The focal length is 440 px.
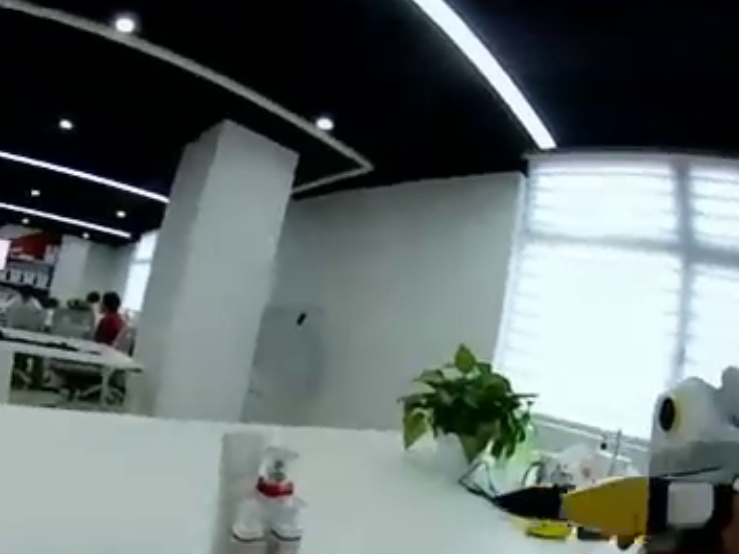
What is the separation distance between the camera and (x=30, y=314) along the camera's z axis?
11.262 ft

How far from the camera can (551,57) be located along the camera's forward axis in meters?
2.22

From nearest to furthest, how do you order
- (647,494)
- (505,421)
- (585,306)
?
(647,494) < (505,421) < (585,306)

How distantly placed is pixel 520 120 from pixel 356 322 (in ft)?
6.31

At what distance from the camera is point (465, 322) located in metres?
2.88

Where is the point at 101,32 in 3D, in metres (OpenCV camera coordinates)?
(-1.483, -1.573, 1.996)

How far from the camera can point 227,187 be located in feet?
9.74

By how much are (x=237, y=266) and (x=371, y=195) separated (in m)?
1.34

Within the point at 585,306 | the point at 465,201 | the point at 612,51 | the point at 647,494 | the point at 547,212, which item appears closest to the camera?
the point at 647,494

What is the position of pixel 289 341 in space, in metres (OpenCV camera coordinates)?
(-0.682, 0.553, 3.732)

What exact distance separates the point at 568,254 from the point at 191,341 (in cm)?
254.5

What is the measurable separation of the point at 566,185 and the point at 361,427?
226.2 centimetres

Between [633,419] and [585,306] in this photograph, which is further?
[585,306]

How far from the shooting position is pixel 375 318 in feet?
10.84

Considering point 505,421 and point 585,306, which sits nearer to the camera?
point 505,421

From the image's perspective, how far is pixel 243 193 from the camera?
3.07m

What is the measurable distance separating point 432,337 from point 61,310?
3.44 metres

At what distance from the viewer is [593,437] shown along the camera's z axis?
2150mm

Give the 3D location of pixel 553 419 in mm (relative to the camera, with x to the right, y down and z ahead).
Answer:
(1119, 790, 2383)

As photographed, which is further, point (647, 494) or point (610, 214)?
point (610, 214)

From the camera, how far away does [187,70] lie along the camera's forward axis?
8.413 ft

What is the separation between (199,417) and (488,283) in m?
2.17

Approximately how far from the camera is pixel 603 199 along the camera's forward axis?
260.8 centimetres
